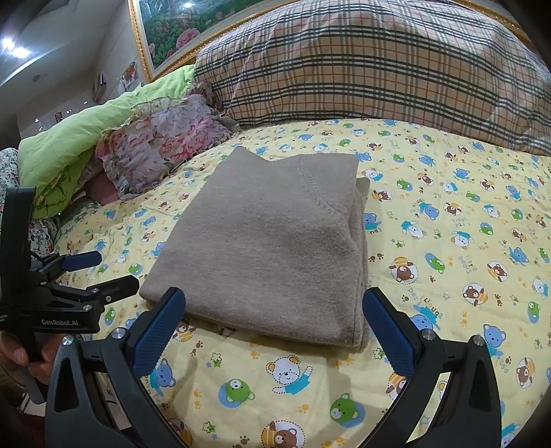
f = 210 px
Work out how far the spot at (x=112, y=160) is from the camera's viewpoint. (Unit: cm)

46 centimeters

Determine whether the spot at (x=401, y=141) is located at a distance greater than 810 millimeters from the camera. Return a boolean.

False

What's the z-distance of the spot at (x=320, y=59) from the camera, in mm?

392 millimeters

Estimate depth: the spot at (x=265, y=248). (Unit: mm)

193 millimeters

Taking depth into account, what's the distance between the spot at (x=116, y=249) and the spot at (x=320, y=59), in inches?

24 inches

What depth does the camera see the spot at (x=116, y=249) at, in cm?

32 centimeters

